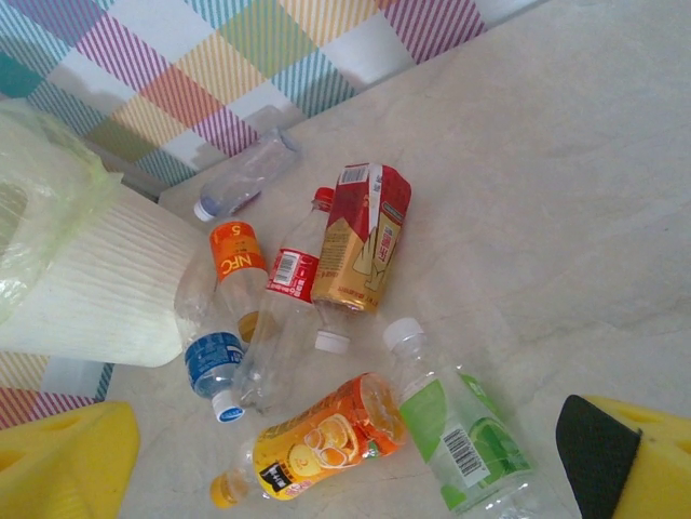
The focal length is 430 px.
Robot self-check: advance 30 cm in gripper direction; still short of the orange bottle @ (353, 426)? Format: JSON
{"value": false}
